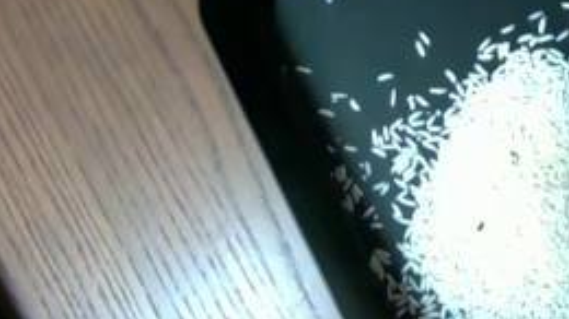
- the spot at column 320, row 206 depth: 0.28 m
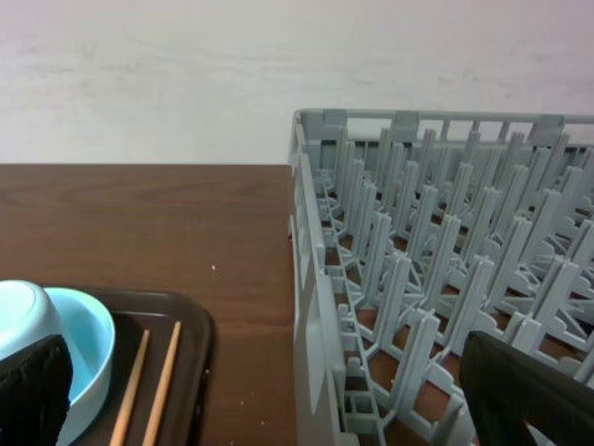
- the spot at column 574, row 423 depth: 0.07 m
